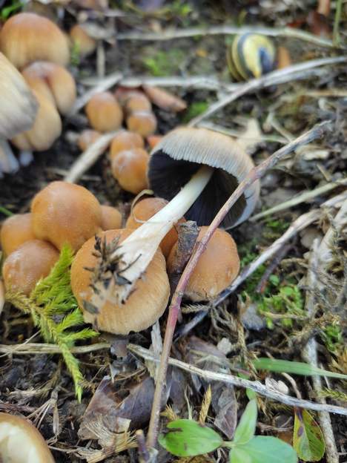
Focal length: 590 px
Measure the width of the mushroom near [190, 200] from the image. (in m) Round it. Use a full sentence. From the image, the width of the mushroom near [190, 200] is estimated at 0.03 m.
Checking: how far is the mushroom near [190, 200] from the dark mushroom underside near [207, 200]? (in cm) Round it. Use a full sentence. The distance separating the mushroom near [190, 200] and the dark mushroom underside near [207, 200] is roughly 3 cm.
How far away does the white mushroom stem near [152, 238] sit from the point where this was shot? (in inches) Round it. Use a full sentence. The white mushroom stem near [152, 238] has a depth from the camera of 7 in.
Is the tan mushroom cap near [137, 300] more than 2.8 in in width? No
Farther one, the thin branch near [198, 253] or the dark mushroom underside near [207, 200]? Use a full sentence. Of the two, the thin branch near [198, 253] and the dark mushroom underside near [207, 200], the farther is the dark mushroom underside.
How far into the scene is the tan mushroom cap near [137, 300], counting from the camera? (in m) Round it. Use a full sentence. The tan mushroom cap near [137, 300] is at a depth of 0.18 m.
